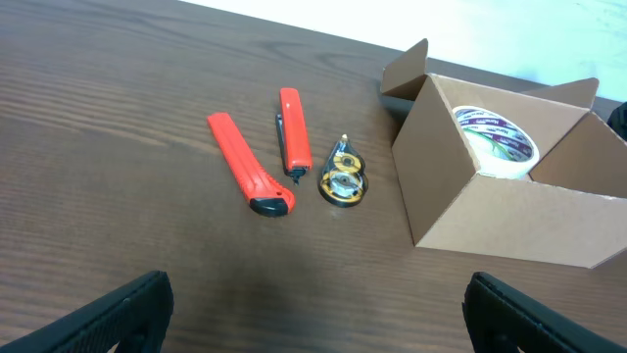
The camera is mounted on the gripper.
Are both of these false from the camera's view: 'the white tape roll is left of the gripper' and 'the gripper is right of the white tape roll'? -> yes
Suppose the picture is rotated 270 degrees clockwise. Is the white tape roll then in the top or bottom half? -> top
